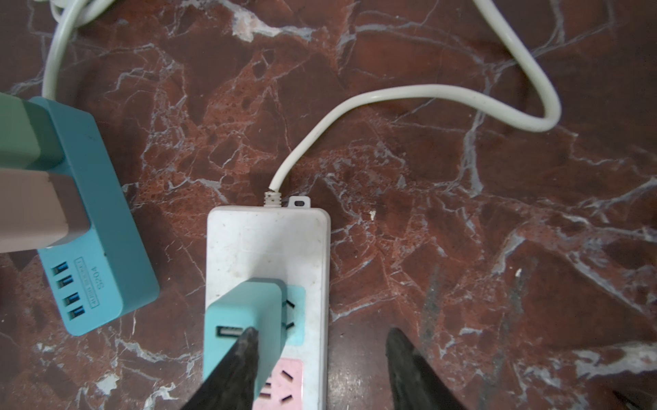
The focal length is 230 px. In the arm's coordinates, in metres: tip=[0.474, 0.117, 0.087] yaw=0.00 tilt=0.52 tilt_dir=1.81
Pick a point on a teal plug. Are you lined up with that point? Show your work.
Teal plug: pixel (244, 312)
Where the gripper would land: (327, 297)
Offset right in the image ≈ -0.032 m
Offset up in the image ≈ 0.008 m, after correcting for the viewing angle (in raw pixels, the point is below the landing spot)
Image right, in the arm's axes = (cos(yaw), sin(yaw)) = (cos(0.00), sin(0.00)) = (1.000, 0.000)
Image up, in the arm's axes = (-sin(yaw), cos(yaw)) = (0.000, 1.000)
Move = offset right · image right + offset up · image up = -0.032 · (1.000, 0.000) + 0.008 · (0.000, 1.000) = (-0.032, 0.008) m
Target = tip + move = (0.474, 0.117) + (-0.032, 0.008) = (0.442, 0.125) m
Length of the move = √((-0.032)² + 0.008²) = 0.033 m
Lined up (within 0.02 m)? 0.033 ≥ 0.02, so no
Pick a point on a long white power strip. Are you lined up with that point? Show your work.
Long white power strip: pixel (270, 241)
Where the gripper would land: (327, 297)
Offset right in the image ≈ -0.036 m
Offset up in the image ≈ 0.032 m
Image right, in the arm's axes = (cos(yaw), sin(yaw)) = (cos(0.00), sin(0.00)) = (1.000, 0.000)
Image up, in the arm's axes = (-sin(yaw), cos(yaw)) = (0.000, 1.000)
Move = offset right · image right + offset up · image up = -0.036 · (1.000, 0.000) + 0.032 · (0.000, 1.000) = (-0.036, 0.032) m
Target = tip + move = (0.474, 0.117) + (-0.036, 0.032) = (0.438, 0.149) m
Length of the move = √((-0.036)² + 0.032²) = 0.048 m
Lined up (within 0.02 m)? 0.048 ≥ 0.02, so no
